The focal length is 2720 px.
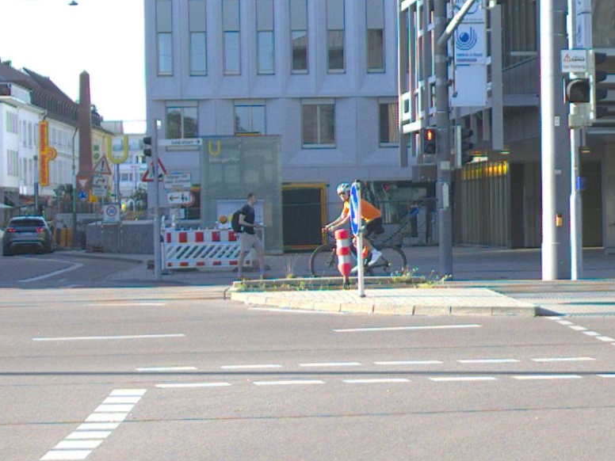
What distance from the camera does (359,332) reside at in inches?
1048

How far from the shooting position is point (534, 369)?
867 inches

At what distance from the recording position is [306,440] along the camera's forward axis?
1627 centimetres

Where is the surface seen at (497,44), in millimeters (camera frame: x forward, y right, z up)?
(66759, 4680, 4548)

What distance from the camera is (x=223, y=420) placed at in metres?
17.9

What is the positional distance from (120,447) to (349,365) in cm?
696

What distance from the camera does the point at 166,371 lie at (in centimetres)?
2229

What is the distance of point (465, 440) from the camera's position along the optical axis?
16.1 m

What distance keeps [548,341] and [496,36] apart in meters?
42.1

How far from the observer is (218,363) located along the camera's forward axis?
75.8ft

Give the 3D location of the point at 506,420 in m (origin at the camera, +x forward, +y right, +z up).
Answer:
(17.65, 1.29, -1.23)

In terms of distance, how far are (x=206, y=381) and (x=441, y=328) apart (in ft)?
20.0

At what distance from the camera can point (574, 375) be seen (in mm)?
21528

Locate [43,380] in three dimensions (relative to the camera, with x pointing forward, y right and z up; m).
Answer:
(21.29, -2.05, -1.16)

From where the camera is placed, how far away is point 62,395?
1979 cm
